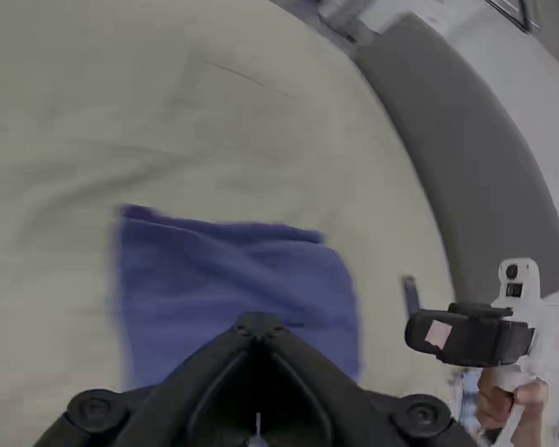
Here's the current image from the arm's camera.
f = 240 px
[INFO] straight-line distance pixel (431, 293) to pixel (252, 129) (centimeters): 63.5
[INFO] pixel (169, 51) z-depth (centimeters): 28.4
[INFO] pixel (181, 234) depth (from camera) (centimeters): 21.0
